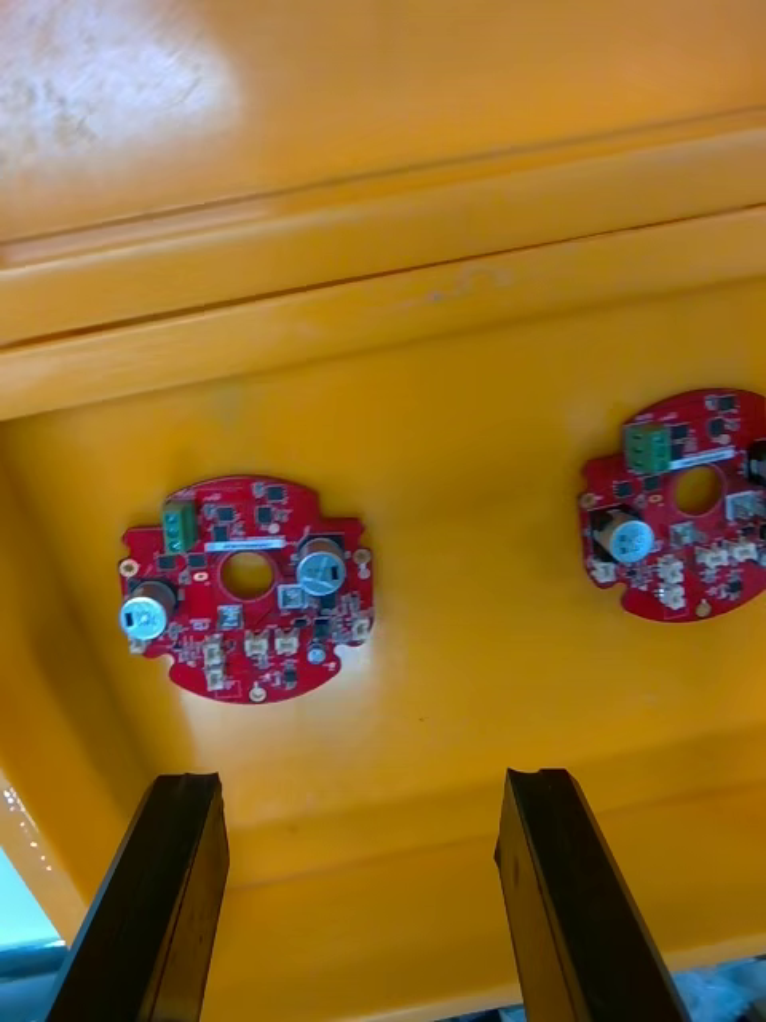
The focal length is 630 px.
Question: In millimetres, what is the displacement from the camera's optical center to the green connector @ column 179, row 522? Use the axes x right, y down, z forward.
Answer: (-63, 9, 210)

